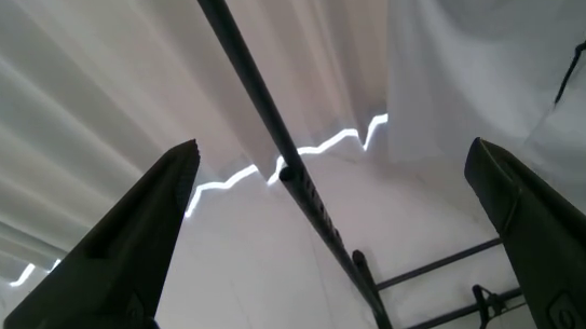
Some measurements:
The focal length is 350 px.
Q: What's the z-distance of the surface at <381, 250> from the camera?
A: ~115.2 cm
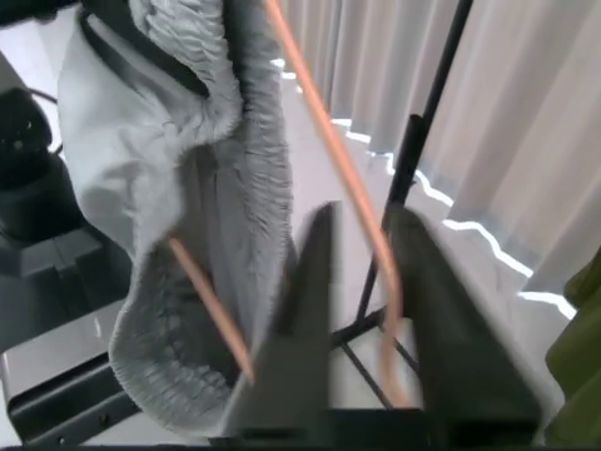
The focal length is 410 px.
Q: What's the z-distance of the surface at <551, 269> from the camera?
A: ~136.8 cm
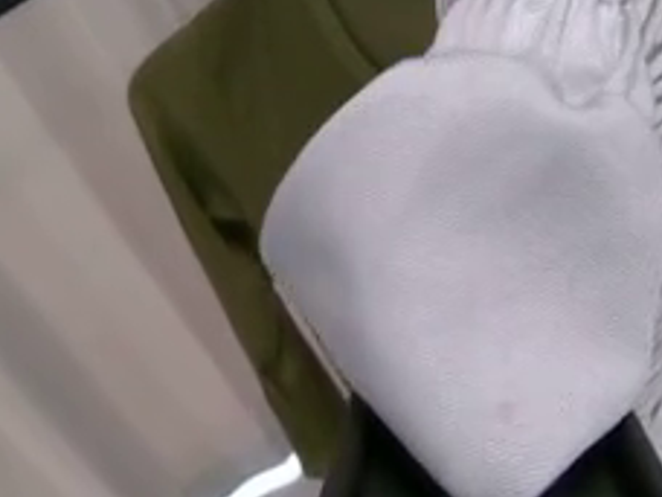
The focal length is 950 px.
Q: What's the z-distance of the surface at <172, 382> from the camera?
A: ~150.4 cm
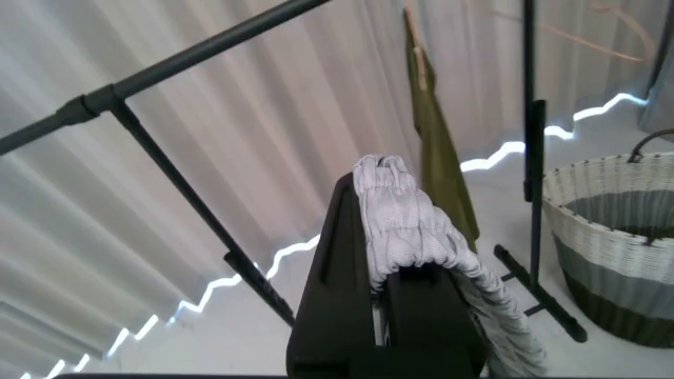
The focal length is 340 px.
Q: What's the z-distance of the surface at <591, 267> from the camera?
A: ~87.9 cm
